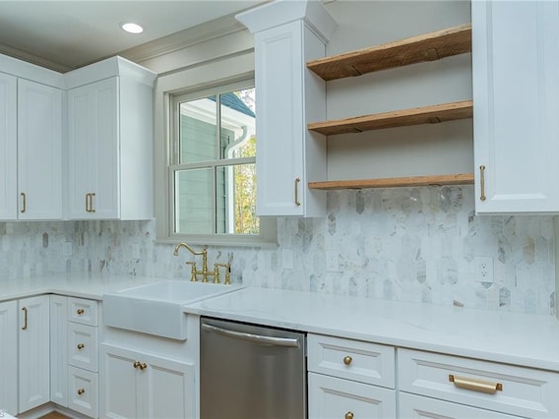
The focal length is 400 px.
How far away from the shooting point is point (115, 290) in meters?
2.52

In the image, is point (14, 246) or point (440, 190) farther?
point (14, 246)

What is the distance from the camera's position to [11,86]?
2.77 meters

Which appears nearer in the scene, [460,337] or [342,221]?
[460,337]

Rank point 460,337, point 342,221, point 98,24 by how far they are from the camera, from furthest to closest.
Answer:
point 98,24 → point 342,221 → point 460,337

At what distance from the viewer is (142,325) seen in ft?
7.17

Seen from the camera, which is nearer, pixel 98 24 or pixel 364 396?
pixel 364 396

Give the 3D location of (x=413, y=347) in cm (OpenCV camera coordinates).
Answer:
(49, 51, 148)

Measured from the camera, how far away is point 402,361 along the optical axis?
1518 millimetres

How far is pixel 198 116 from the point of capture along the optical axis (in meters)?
3.04

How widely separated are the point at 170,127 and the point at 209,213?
76 cm

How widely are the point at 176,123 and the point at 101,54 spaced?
3.07 feet

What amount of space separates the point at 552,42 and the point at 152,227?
2.68m

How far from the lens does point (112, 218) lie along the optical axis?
112 inches

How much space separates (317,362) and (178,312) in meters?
0.77

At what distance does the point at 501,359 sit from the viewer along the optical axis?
52.6 inches

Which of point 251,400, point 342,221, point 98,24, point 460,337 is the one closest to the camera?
point 460,337

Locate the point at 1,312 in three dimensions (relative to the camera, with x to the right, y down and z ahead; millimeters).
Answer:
(-1695, 626, 2441)

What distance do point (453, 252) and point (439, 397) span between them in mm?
794

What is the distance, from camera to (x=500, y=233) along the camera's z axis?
1925 millimetres

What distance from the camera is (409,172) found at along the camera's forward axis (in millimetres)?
2118

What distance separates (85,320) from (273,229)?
1.31m

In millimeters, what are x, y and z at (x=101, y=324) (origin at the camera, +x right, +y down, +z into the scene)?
(-1083, 698, 2445)
